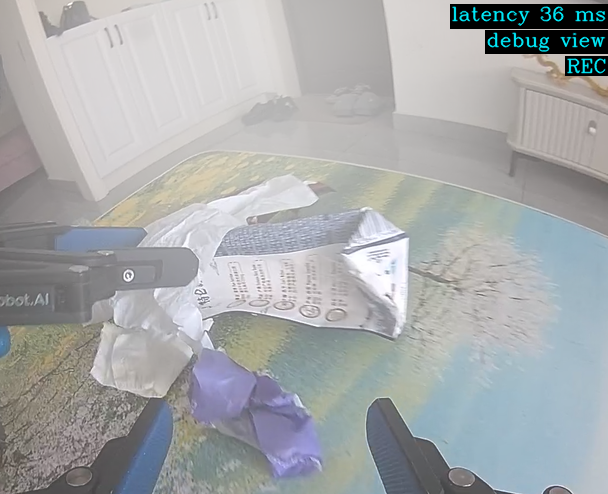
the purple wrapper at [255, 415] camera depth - 138 mm.
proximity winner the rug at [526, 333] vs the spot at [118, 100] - The rug at [526, 333].
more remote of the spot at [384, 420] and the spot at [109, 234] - The spot at [109, 234].
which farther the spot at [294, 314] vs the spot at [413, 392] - The spot at [294, 314].
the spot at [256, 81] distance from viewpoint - 2464 mm.
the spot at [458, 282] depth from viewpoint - 217 mm.
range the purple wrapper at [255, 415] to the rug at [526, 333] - 156 mm.
